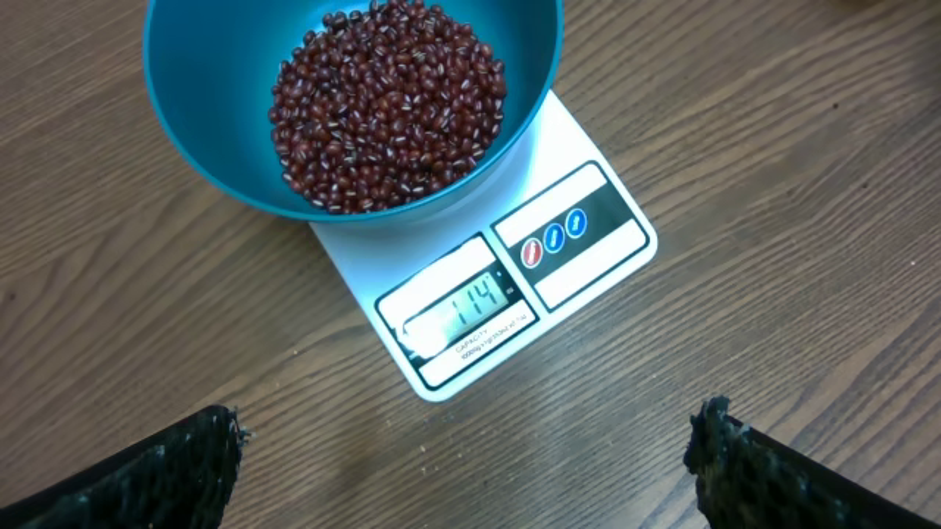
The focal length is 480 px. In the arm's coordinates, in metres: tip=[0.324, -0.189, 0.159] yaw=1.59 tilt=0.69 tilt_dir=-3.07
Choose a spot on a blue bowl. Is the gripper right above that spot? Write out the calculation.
Blue bowl: at (221, 43)
Spot straight below the gripper: (482, 400)
Error right in the image: about -0.121 m
Error up in the image: about 0.161 m
Image right, in the arm's axes = (cos(yaw), sin(yaw)) = (cos(1.59), sin(1.59)) = (-0.019, 1.000)
Image up, in the arm's axes = (-sin(yaw), cos(yaw)) = (-1.000, -0.019)
Move = error right * image right + error up * image up = -0.121 * (-0.019, 1.000) + 0.161 * (-1.000, -0.019) = (-0.159, -0.124) m
New position = tip + move = (0.324, -0.189) + (-0.159, -0.124) = (0.165, -0.313) m
Distance to move = sqrt((-0.159)^2 + (-0.124)^2) = 0.202 m
Lined up (within 0.02 m)? 0.202 >= 0.02, so no
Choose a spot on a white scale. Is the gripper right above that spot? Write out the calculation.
White scale: at (465, 279)
Spot straight below the gripper: (482, 400)
Error right in the image: about -0.009 m
Error up in the image: about 0.061 m
Image right, in the arm's axes = (cos(yaw), sin(yaw)) = (cos(1.59), sin(1.59)) = (-0.019, 1.000)
Image up, in the arm's axes = (-sin(yaw), cos(yaw)) = (-1.000, -0.019)
Move = error right * image right + error up * image up = -0.009 * (-0.019, 1.000) + 0.061 * (-1.000, -0.019) = (-0.061, -0.010) m
New position = tip + move = (0.324, -0.189) + (-0.061, -0.010) = (0.263, -0.199) m
Distance to move = sqrt((-0.061)^2 + (-0.010)^2) = 0.062 m
Lined up (within 0.02 m)? 0.062 >= 0.02, so no
